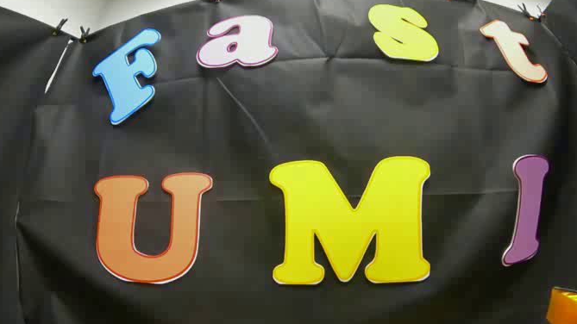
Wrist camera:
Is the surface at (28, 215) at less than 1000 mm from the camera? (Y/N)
Y.
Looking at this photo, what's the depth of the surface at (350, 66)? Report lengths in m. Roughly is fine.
0.65 m.
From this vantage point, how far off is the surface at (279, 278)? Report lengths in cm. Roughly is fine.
48 cm.
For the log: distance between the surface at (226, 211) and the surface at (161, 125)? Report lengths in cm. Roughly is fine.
31 cm.
